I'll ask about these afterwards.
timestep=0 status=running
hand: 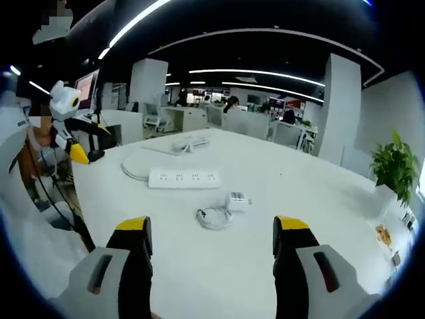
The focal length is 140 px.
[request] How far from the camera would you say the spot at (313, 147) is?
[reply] Approx. 2.48 metres
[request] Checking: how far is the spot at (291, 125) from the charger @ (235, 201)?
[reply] Approx. 1.97 metres
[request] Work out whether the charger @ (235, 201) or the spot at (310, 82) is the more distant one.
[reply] The spot at (310, 82)
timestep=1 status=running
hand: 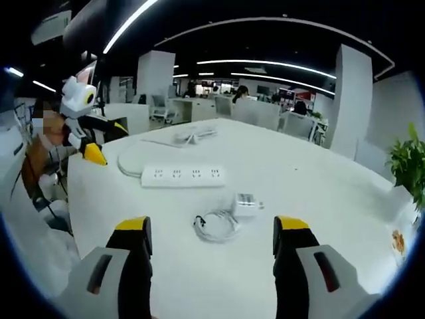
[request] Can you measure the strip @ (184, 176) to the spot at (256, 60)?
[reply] Approx. 5.05 metres
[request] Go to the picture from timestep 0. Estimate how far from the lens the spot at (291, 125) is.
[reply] Approx. 1.81 metres
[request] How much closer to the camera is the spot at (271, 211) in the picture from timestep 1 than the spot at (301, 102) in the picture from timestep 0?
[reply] 3.83 metres
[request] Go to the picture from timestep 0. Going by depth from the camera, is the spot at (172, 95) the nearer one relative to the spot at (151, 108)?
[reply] No
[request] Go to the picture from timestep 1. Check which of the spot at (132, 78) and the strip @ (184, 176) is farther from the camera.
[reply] The spot at (132, 78)
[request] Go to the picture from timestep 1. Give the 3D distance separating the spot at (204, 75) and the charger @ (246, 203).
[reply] Approx. 5.75 metres
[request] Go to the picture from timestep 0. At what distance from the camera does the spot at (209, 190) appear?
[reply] Approx. 0.39 metres
